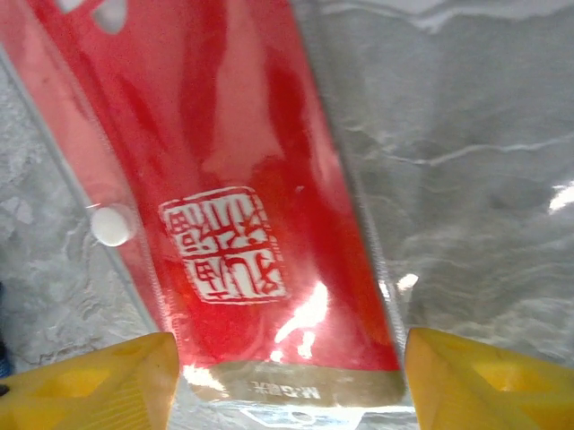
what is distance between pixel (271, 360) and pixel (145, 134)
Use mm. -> ~79mm
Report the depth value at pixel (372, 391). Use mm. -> It's roughly 105mm from the lens.
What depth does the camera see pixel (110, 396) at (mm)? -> 62mm.
